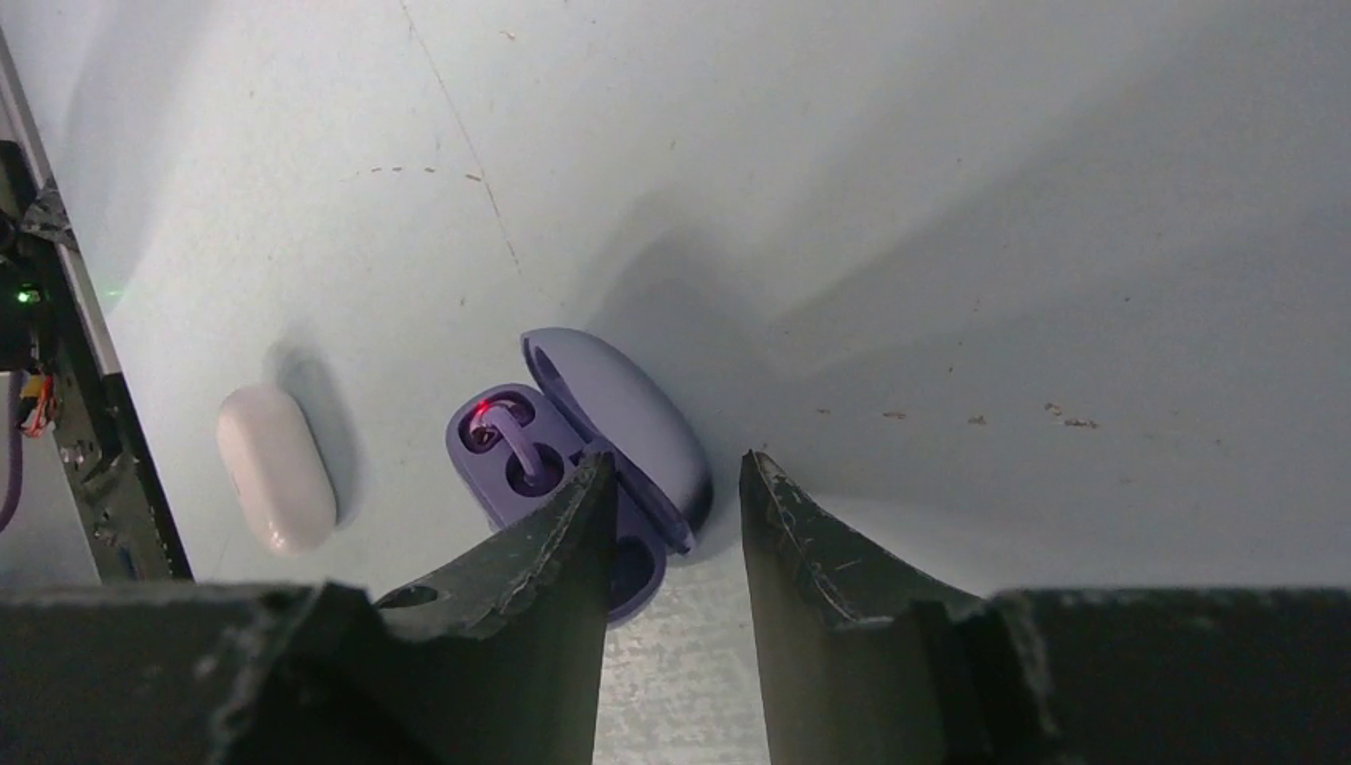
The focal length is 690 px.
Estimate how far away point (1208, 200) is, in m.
0.100
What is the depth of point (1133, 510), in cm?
11.2
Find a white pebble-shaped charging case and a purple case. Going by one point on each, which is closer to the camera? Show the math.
White pebble-shaped charging case: pixel (265, 439), depth ≈ 24.5 cm
Purple case: pixel (603, 410), depth ≈ 14.5 cm
Comparison: 14.5 < 24.5
Closer: purple case
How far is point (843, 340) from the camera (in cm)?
13.6
